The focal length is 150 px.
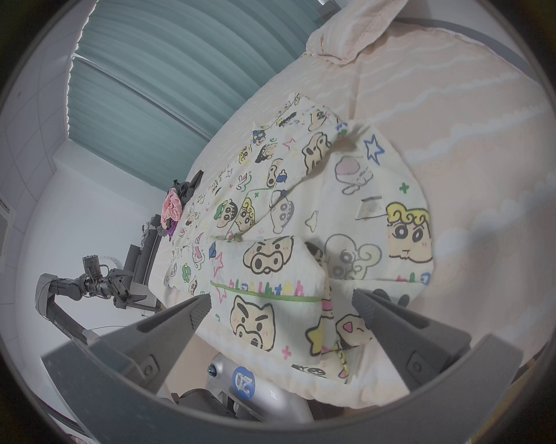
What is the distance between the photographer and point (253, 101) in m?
0.757

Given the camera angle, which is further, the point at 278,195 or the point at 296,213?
the point at 278,195

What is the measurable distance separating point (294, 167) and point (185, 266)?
0.307 metres

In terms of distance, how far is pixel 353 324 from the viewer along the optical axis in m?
0.076

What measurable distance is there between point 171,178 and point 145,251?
47.64 inches

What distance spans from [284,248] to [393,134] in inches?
6.17

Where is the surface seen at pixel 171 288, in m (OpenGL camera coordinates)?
(-0.324, -0.200, -0.374)

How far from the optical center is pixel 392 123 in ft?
0.389

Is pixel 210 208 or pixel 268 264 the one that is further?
pixel 210 208

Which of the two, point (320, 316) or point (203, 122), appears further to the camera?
point (203, 122)

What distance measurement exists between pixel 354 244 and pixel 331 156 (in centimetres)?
8.9

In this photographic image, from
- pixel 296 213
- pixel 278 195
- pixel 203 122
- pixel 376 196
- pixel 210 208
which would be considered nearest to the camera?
pixel 376 196

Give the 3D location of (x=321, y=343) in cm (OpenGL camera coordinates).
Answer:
(2.5, -6.9, -6.9)

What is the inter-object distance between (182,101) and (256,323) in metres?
1.939

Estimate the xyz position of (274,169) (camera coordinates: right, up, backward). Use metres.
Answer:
(-0.004, 0.074, -0.202)

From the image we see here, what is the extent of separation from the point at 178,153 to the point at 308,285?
2261 millimetres

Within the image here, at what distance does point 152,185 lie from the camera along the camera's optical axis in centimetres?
209.2

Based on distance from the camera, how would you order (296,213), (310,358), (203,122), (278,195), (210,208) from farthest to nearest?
1. (203,122)
2. (210,208)
3. (278,195)
4. (296,213)
5. (310,358)

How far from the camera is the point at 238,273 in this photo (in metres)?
0.132

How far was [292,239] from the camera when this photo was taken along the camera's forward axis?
112 millimetres

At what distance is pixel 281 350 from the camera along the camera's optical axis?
0.076 meters

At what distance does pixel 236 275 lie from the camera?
0.133 meters

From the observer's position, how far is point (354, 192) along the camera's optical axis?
113mm
